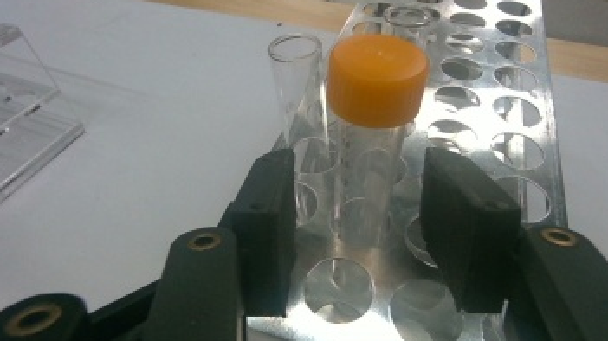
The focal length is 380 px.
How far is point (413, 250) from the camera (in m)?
0.110
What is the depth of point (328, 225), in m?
0.115
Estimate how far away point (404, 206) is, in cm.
12.0
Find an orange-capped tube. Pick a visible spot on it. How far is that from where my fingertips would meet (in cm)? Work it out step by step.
Where the fingertips would meet: pixel (362, 205), depth ≈ 11.2 cm
Orange-capped tube: pixel (380, 64), depth ≈ 7.5 cm
Forward = object depth − fingertip depth = 7.5 − 11.2 = -3.7 cm
Right of the fingertips ≈ 0.1 cm
Down from the fingertips ≈ -3.0 cm
Distance = √(forward² + right² + down²) = √((-3.7)² + 0.1² + (-3.0)²) = 4.8 cm
